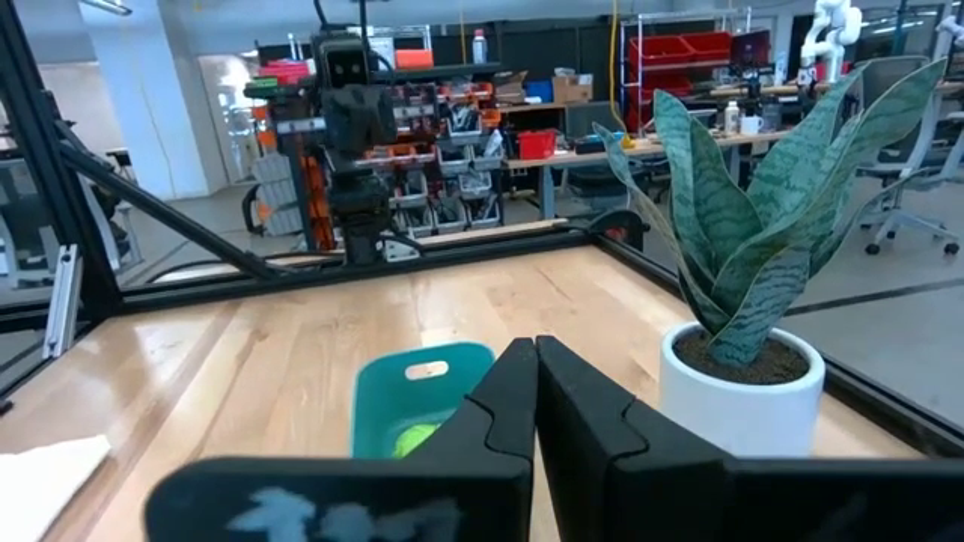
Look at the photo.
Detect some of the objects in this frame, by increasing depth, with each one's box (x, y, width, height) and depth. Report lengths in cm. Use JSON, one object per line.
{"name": "potted snake plant", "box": [595, 60, 349, 396], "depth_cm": 28.0}
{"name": "white cloth", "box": [0, 435, 110, 107], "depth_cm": 34.9}
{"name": "teal plastic bin", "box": [351, 342, 145, 117], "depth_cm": 37.7}
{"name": "red plastic bin", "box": [518, 129, 38, 31], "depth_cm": 248.3}
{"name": "white bottle", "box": [725, 101, 15, 33], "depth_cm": 267.7}
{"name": "office chair", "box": [562, 101, 90, 111], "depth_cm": 308.2}
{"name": "cardboard box", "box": [494, 71, 33, 34], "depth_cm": 352.6}
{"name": "cardboard box", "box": [551, 74, 42, 28], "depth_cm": 355.7}
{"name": "red plastic bin", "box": [627, 36, 67, 32], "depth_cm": 360.5}
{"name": "red tool rack", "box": [619, 9, 124, 122], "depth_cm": 362.4}
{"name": "red plastic bin", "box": [681, 32, 51, 30], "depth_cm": 370.8}

